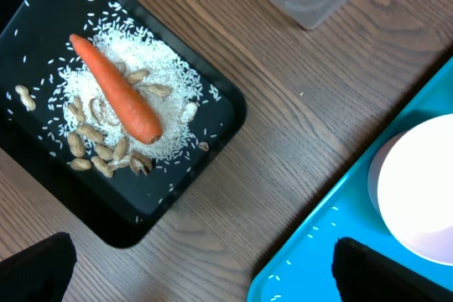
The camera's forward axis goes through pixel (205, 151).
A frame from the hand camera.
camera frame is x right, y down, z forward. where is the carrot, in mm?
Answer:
(-79, -57, 243)
